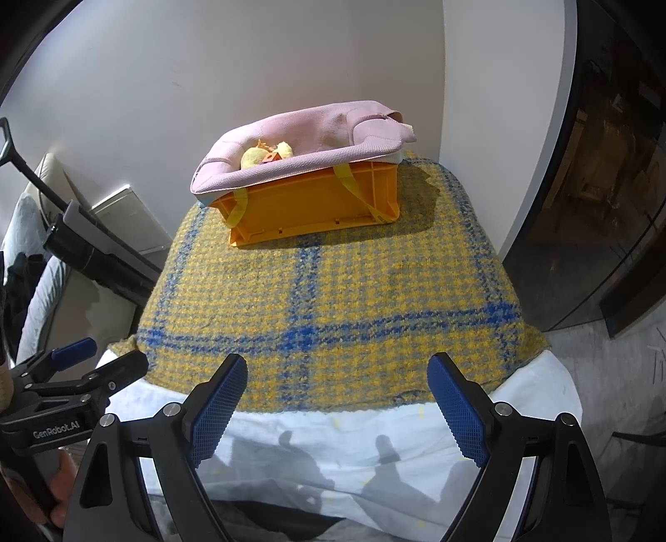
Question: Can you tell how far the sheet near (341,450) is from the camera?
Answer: 236 millimeters.

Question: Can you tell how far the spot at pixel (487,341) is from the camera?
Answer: 269 millimeters.

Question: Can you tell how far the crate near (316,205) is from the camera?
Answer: 366 millimeters.

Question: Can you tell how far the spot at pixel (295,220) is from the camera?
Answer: 392 millimeters.

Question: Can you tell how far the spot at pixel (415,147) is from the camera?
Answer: 528 millimeters.

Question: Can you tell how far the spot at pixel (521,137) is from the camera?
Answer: 207 millimeters.

